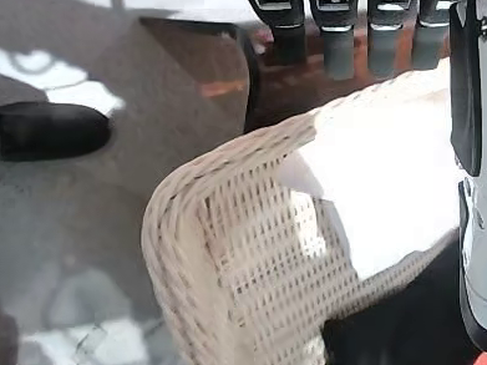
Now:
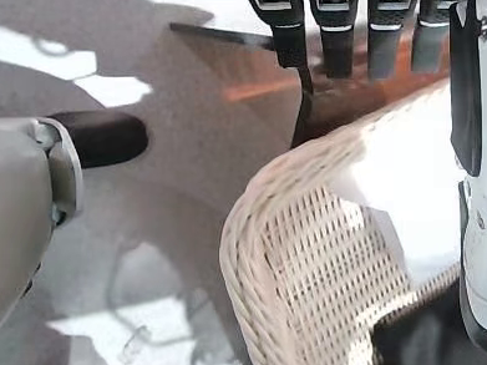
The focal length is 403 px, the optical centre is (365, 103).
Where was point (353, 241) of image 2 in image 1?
[303, 234]
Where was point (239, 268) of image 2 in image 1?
[161, 250]
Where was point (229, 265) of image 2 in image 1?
[150, 247]
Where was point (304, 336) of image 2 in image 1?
[248, 331]
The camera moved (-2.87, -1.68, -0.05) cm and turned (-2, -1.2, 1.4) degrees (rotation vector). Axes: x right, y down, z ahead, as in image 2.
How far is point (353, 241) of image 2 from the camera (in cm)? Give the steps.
Same point in image 1: (303, 234)
Lens distortion: small
Corrected for the turn = (303, 234) rotated by (2, 1.2, -1.4) degrees = (315, 220)
Shift in x = 315 - 353 = -38 px
Pixels from centre = 315 - 365 = -50 px
Depth = (focal length * move right - pixels from centre * move ahead) / shift = (403 * (-2.87) - (-50) * (-0.05)) / (-38) = (-1156.61 - 2.5) / (-38) = -1159.11 / (-38) = 30.5 cm
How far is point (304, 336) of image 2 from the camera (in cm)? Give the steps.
Same point in image 1: (248, 331)
Lens distortion: small
Corrected for the turn = (248, 331) rotated by (2, 1.2, -1.4) degrees = (264, 314)
Shift in x = 264 - 304 = -40 px
Pixels from centre = 264 - 365 = -101 px
Depth = (focal length * move right - pixels from centre * move ahead) / shift = (403 * (-2.87) - (-101) * (-0.05)) / (-40) = (-1156.61 - 5.05) / (-40) = -1161.66 / (-40) = 29.0 cm
